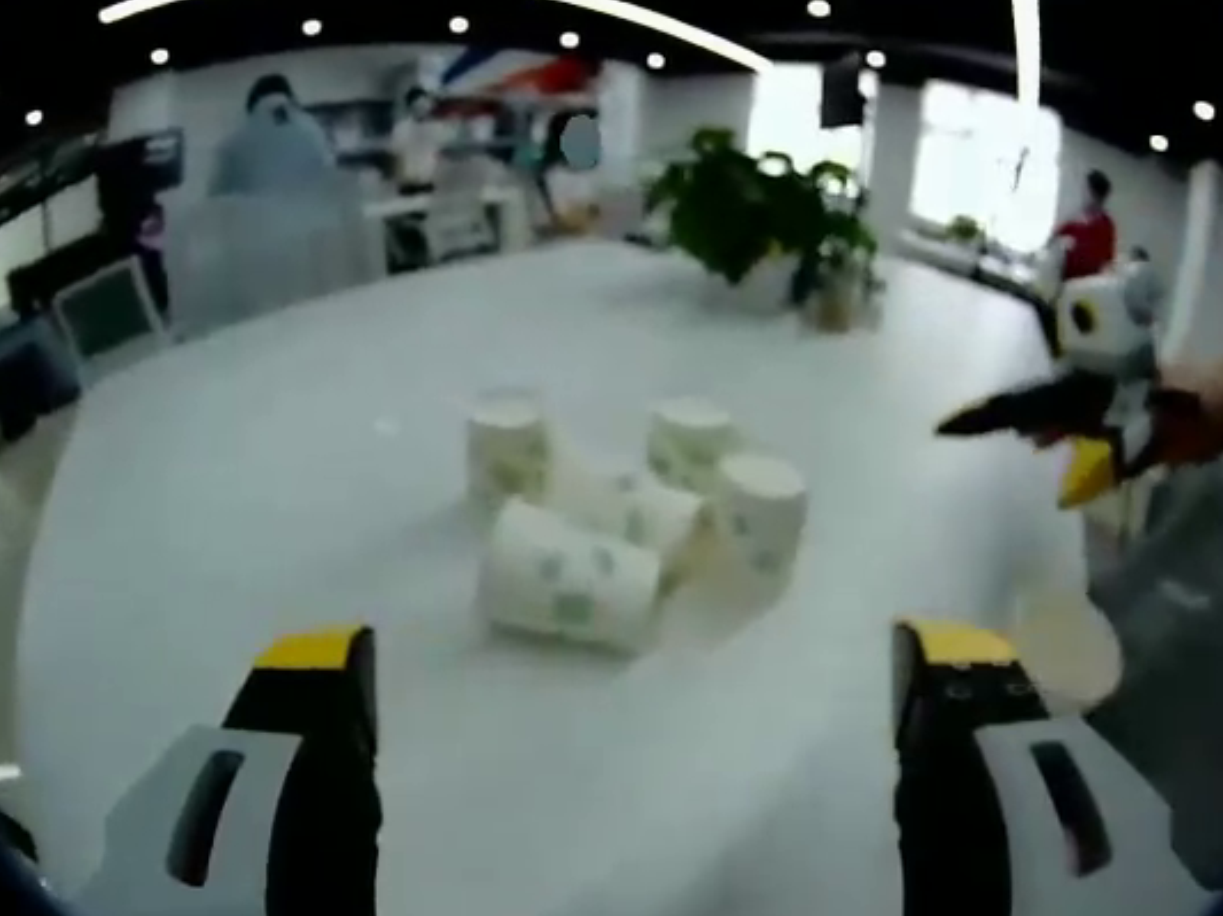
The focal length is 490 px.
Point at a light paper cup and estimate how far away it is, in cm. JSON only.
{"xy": [758, 499], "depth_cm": 23.9}
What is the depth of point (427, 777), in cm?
16.9
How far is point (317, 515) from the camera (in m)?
0.314
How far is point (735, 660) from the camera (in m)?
0.242
